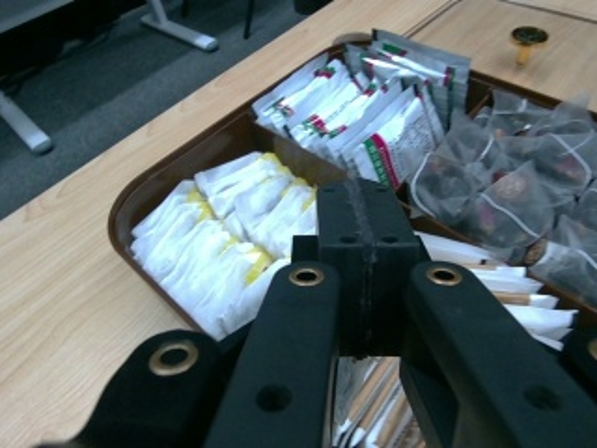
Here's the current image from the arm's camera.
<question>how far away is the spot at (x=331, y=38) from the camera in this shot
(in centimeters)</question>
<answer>45.6cm or so.</answer>
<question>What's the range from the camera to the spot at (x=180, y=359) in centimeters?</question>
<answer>Maybe 6.3cm.</answer>
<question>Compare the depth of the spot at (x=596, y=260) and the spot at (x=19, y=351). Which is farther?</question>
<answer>Looks like the spot at (x=19, y=351).</answer>
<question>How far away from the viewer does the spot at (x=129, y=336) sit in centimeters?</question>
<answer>I'd say 26.0cm.</answer>
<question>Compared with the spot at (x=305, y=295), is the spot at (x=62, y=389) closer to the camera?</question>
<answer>no</answer>
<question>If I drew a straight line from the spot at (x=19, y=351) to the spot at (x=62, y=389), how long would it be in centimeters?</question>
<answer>Roughly 4.5cm in a straight line.</answer>
